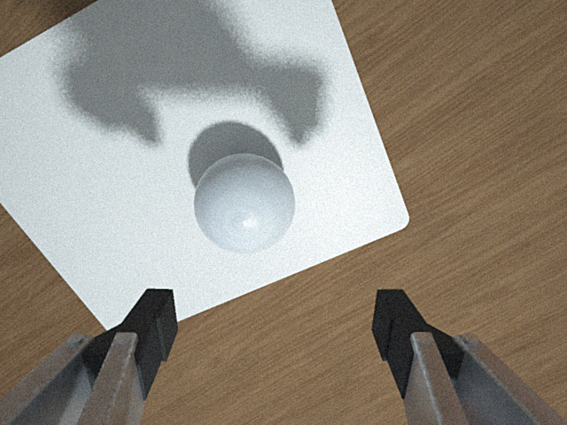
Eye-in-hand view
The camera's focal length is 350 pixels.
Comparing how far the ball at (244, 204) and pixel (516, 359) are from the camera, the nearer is the ball at (244, 204).
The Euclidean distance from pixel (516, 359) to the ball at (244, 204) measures 12.4 inches.
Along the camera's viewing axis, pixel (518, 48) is 9.1 inches out.
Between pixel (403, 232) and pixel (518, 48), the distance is 5.8 inches.
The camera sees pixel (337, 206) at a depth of 10.6 inches.
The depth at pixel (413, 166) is 10.2 inches.
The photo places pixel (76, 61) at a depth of 8.9 inches.
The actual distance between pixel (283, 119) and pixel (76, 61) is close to 5.5 inches.
